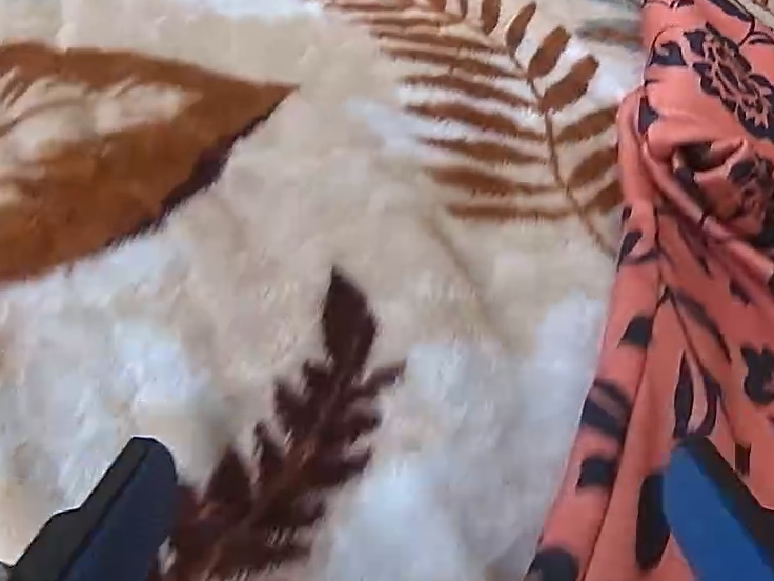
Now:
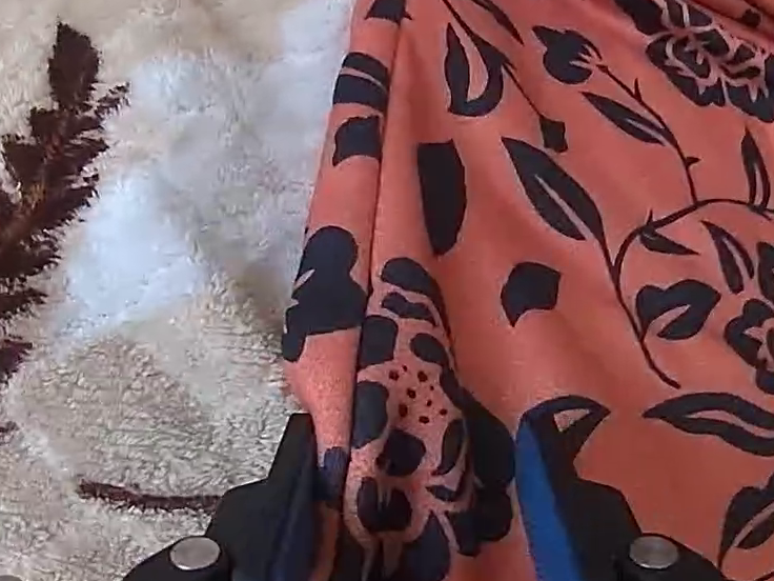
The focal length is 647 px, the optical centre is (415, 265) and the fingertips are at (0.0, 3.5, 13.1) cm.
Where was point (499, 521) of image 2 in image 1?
out of view
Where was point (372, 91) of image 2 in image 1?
[616, 422]
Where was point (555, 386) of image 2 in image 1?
out of view
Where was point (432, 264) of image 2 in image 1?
out of view
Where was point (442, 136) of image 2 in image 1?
[662, 464]
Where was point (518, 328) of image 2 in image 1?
out of view
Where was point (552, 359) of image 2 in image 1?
out of view
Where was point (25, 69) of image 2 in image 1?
[297, 312]
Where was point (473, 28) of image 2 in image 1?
[700, 355]
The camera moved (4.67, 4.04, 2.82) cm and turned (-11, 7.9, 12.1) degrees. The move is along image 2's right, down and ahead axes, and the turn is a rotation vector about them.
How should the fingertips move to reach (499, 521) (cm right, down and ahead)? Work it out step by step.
In image 1: out of view, so can't triangulate
Depth by eye ≈ 12.2 cm
Right of the camera ≈ 1.7 cm
Down from the camera ≈ 5.1 cm
Offset = (right, down, depth) - fingertips = (1.7, 5.1, 12.2) - (0.0, 3.5, 13.1) = (1.7, 1.6, -0.9) cm
Would the fingertips close on that exact spot? maybe
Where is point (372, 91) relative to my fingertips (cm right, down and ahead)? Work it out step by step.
In image 1: (616, 422)
Lens distortion: small
With the camera's turn undone = (616, 422) rotated by (11, -7.9, -12.1) degrees = (533, 259)
Parallax in y = 259 - 91 = 168 px
Pixels from centre = 259 - 265 = -6 px
Depth = (focal length * move down - pixels from centre * move ahead) / parallax = (647 * 4.04 - (-6) * 2.82) / 168 = (2613.88 - (-16.92)) / 168 = 2630.8 / 168 = 15.7 cm
Right of the camera ≈ -1.1 cm
Down from the camera ≈ -4.4 cm
Offset = (right, down, depth) - fingertips = (-1.1, -4.4, 15.7) - (0.0, 3.5, 13.1) = (-1.1, -7.9, 2.6) cm
Would the fingertips close on that exact spot? no
